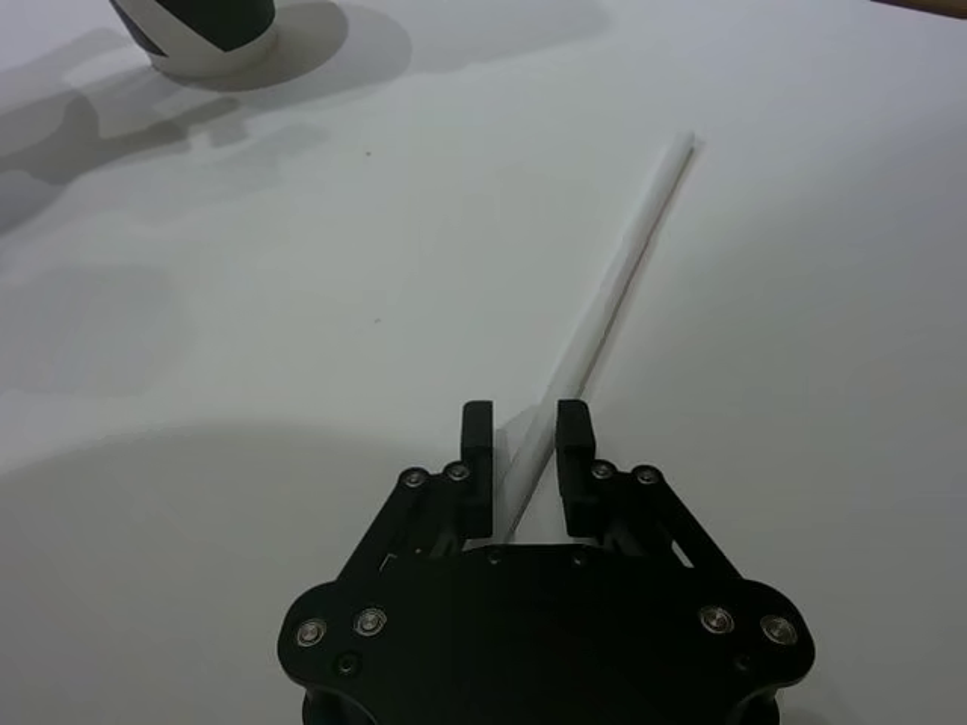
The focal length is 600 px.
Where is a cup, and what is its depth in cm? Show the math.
Position in the image: (192, 38)
Edges: (135, 39), (274, 39)
Size in the image = 274 - 135 = 139 px
True size ≈ 6.2 cm
Distance = focal length · true size / size in the image = 600 · 6.2 / 139 = 26.8 cm
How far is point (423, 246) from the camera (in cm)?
22.9
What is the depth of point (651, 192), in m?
0.248
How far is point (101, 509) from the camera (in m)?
0.172
